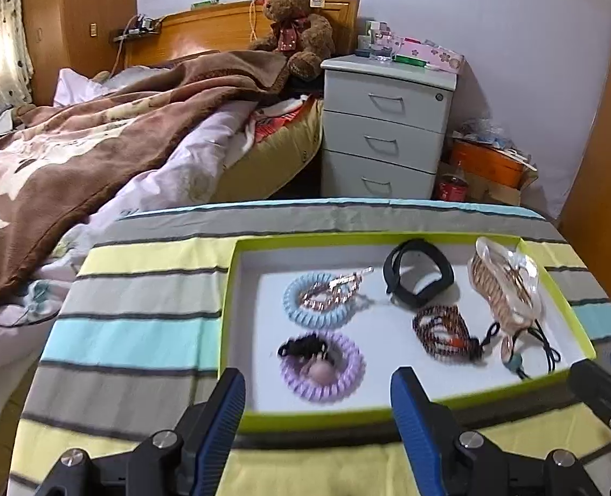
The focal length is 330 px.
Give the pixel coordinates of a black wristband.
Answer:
(418, 274)

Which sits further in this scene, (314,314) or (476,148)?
(476,148)

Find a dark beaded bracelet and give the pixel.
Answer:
(445,331)

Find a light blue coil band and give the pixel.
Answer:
[294, 306]

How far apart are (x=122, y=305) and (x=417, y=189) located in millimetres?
962

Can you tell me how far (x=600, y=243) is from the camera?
748 millimetres

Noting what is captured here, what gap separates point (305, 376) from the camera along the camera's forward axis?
0.196 meters

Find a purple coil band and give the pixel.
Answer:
[324, 369]

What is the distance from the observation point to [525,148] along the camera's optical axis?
3.758 ft

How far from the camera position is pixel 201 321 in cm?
24.3

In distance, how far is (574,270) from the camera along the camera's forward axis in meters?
0.299

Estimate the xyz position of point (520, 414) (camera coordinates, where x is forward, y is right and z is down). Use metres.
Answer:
(0.177, 0.154, 0.114)

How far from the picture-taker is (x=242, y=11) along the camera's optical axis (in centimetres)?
127.3

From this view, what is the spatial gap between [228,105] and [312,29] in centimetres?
46.6

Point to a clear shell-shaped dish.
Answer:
(505,277)

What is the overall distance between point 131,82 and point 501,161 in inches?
64.88

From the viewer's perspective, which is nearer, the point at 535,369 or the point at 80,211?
the point at 535,369

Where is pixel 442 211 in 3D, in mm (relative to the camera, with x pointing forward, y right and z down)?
(371, 162, -46)

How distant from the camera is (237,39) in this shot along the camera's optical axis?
136.3 cm

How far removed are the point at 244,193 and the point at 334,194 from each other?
1.425ft

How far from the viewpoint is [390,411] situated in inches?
6.45

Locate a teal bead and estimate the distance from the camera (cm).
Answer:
[518,358], 20.0 cm
